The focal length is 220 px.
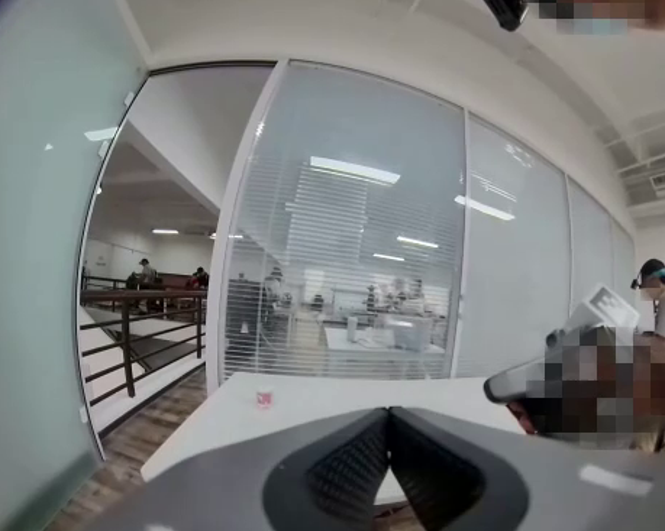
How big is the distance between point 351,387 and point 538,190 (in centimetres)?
170.9

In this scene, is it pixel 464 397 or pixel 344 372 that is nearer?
pixel 464 397

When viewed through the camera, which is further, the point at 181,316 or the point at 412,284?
the point at 181,316

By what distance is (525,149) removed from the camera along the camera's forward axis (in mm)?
1126

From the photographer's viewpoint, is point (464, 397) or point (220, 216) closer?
point (464, 397)

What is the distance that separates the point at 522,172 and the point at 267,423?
1856mm

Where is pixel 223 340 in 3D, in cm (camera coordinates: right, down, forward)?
(-46.7, 29.8, 86.6)

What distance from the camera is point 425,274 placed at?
94.0 centimetres

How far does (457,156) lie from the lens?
104.0cm

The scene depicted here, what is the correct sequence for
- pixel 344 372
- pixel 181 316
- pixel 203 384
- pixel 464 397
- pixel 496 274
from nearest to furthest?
pixel 464 397, pixel 344 372, pixel 496 274, pixel 203 384, pixel 181 316

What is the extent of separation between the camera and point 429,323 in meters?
0.91

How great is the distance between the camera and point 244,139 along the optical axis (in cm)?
96.3

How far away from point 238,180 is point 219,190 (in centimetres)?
233.1

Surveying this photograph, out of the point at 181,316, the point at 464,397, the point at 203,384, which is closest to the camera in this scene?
the point at 464,397

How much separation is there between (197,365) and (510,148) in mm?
3788

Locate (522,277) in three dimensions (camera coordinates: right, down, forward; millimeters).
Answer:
(1084, 27, 969)

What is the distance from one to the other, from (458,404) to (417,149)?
3.892 ft

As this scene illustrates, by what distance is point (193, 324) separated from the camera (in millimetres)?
2963

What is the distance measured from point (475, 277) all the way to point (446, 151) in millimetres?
706

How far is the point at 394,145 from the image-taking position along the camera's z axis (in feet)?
3.36

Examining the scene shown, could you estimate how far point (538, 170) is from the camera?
1114 millimetres

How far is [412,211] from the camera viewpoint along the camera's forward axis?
0.98m

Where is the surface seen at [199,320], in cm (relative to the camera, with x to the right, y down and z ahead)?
(-193.3, 71.4, 294.4)
